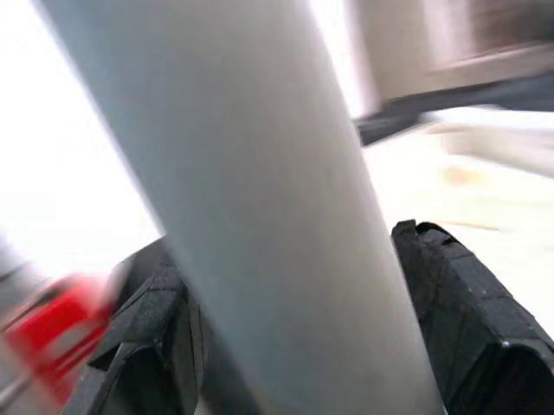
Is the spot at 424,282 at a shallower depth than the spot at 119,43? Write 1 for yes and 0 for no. 0
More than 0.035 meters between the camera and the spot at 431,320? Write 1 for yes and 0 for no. 1
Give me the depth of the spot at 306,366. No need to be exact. about 0.06 meters
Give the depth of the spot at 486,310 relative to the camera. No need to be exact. about 0.06 meters
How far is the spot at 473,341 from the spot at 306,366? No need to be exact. about 0.03 meters
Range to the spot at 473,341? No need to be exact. about 0.06 meters
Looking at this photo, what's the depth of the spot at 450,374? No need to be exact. about 0.07 meters
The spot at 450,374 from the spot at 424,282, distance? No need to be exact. about 0.02 meters
